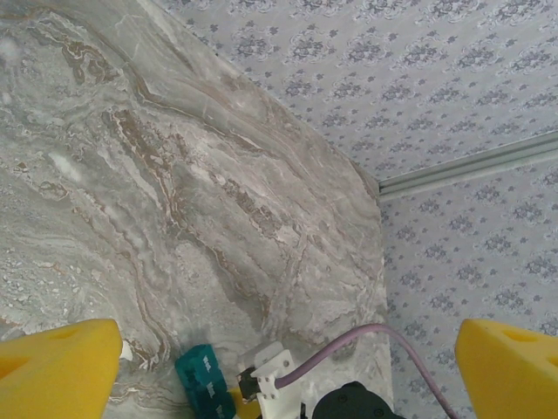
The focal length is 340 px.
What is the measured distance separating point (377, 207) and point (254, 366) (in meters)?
0.617

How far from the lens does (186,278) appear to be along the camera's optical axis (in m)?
0.388

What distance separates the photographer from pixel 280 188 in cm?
55.8

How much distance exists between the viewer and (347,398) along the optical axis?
9.74 inches

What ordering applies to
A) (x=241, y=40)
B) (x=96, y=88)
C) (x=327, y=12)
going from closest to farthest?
1. (x=96, y=88)
2. (x=327, y=12)
3. (x=241, y=40)

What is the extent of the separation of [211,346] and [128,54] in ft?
1.152

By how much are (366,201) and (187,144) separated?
488 millimetres

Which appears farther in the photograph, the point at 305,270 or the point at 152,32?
the point at 305,270

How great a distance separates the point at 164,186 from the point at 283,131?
27.3 cm

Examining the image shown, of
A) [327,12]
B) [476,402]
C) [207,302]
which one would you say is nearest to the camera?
[476,402]

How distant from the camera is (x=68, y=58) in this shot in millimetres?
339

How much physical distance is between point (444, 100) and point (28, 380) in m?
0.695

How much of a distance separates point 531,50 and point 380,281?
499 mm

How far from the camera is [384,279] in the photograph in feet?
2.558

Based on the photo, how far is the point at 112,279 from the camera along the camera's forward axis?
1.070 feet

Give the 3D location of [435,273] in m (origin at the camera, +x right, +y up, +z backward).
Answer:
(0.350, -0.146, -0.782)

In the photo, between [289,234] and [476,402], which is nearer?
[476,402]

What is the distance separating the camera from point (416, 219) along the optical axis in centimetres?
85.4

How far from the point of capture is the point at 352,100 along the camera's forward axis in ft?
2.065

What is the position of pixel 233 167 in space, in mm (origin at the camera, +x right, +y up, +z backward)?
(-71, 61, -486)

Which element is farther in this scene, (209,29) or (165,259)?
(209,29)

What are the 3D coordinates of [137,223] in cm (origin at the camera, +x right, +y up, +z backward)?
(-15.3, -1.4, -35.8)

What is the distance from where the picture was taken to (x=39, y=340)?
75mm
